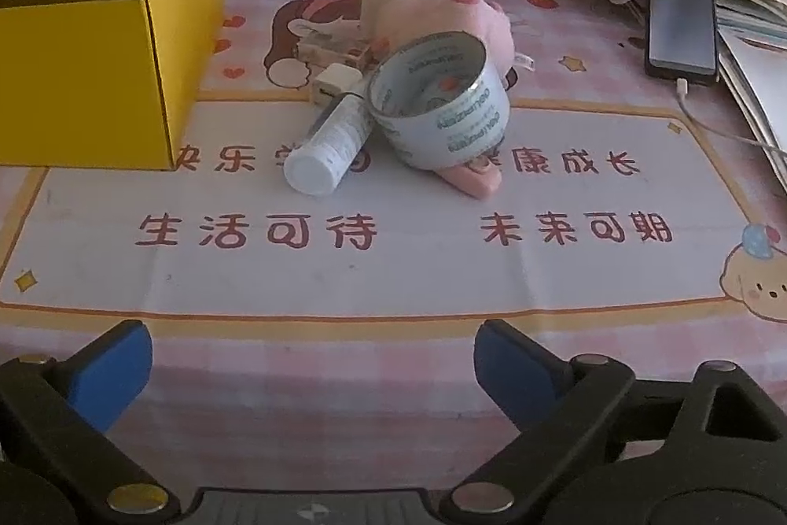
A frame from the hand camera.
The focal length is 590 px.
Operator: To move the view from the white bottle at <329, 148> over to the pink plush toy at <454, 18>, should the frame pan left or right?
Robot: Right.
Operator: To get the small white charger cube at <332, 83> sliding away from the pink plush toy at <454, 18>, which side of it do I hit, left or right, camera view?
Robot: Right.
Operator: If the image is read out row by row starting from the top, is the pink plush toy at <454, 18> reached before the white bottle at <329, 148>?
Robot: Yes.
